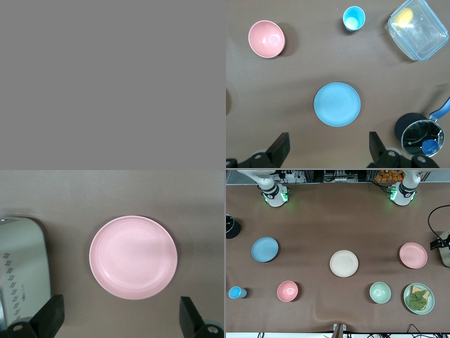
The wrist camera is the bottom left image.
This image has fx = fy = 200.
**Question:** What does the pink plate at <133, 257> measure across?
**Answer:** 20.3 cm

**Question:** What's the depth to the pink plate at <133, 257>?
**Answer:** 46.3 cm

